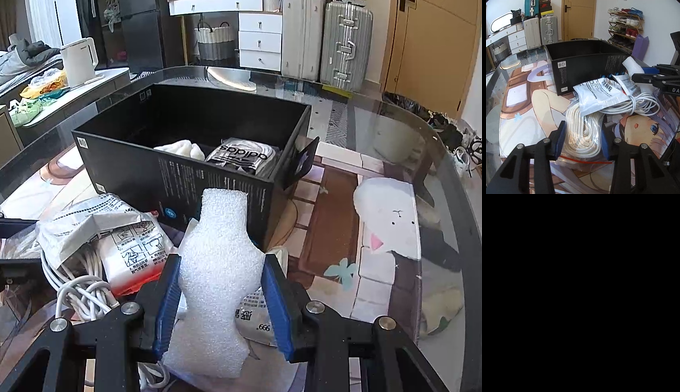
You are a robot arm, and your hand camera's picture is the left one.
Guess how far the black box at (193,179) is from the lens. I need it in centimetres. 14.4cm
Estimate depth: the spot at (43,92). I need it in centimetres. 86.2cm
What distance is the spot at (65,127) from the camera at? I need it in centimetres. 34.8cm
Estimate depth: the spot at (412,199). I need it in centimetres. 22.5cm
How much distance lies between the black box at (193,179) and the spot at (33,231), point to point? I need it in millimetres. 157mm
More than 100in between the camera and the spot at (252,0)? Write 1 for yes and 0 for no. 0
